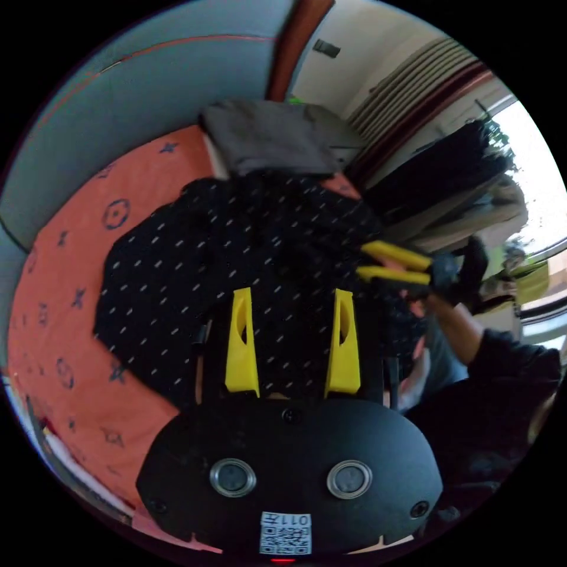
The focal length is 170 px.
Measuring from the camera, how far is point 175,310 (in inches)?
10.53

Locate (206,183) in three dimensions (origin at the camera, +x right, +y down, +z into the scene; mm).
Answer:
(-173, -222, 288)

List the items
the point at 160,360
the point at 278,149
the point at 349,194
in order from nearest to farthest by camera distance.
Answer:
the point at 160,360 → the point at 278,149 → the point at 349,194

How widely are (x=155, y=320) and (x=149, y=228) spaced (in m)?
0.179

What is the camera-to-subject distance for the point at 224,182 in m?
0.301

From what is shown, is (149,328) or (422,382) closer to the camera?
(149,328)

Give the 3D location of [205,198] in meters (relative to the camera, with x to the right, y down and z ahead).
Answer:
(-0.166, -0.182, 0.286)

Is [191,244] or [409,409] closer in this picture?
[191,244]

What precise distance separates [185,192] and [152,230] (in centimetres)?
10.8

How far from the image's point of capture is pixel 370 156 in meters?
1.089

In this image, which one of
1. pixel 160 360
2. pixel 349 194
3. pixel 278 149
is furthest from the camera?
pixel 349 194

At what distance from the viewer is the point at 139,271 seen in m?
0.244

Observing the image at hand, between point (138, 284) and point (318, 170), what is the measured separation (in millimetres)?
533

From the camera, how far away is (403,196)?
2.325ft

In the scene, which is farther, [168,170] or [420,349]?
[420,349]

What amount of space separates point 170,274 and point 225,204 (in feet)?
0.594

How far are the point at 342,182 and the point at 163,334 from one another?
68.5 centimetres

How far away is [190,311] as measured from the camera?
27.6 centimetres

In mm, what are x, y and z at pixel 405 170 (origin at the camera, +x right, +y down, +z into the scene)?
(626, -619, 607)

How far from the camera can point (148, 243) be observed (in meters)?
0.245

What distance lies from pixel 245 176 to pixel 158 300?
315mm

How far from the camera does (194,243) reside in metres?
0.285

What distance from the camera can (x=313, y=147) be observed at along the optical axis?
16.13 inches
